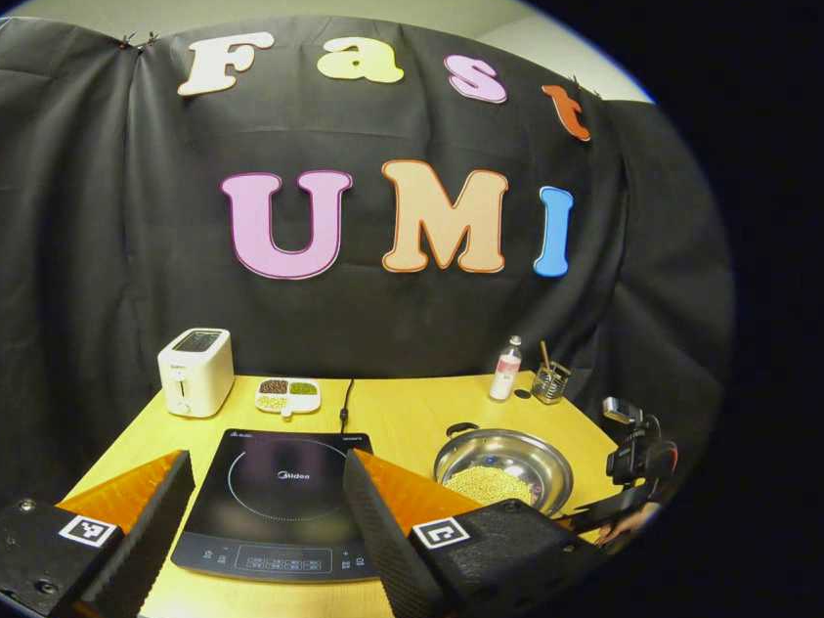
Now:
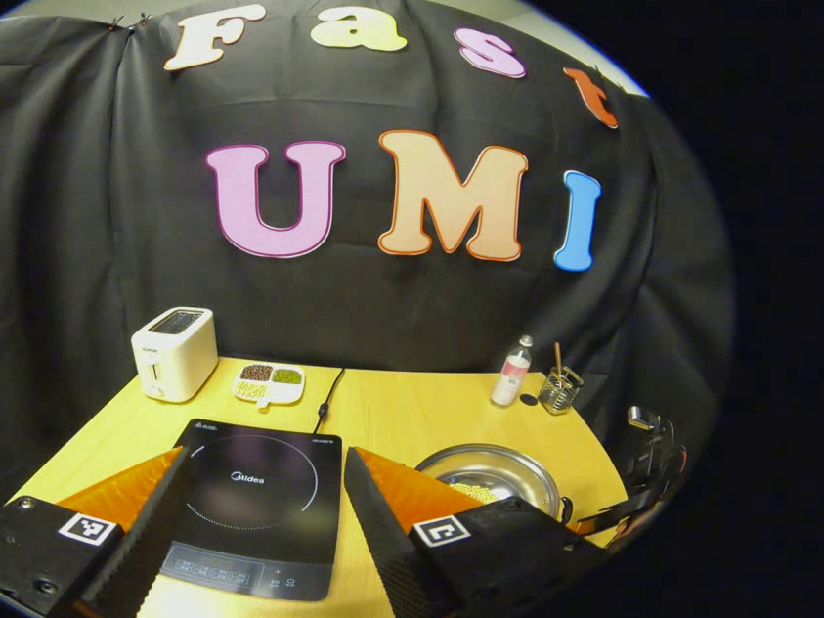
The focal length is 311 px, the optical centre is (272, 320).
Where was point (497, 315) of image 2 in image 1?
[486, 321]
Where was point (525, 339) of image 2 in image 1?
[514, 339]
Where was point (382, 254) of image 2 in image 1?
[385, 272]
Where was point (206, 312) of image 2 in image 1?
[223, 332]
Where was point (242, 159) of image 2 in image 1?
[256, 187]
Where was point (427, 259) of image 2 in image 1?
[424, 275]
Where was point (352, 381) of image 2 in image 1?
[362, 389]
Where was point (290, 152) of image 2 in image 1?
[302, 180]
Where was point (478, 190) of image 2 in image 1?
[466, 211]
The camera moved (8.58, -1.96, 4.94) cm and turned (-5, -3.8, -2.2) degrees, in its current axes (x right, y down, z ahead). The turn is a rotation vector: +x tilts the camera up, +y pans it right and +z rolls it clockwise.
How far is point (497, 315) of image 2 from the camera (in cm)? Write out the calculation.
Same point in image 1: (486, 321)
Lens distortion: too large to triangulate
Estimated depth ≈ 61.3 cm
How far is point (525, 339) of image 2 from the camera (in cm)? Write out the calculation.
Same point in image 1: (514, 339)
Lens distortion: too large to triangulate
Estimated depth ≈ 50.8 cm
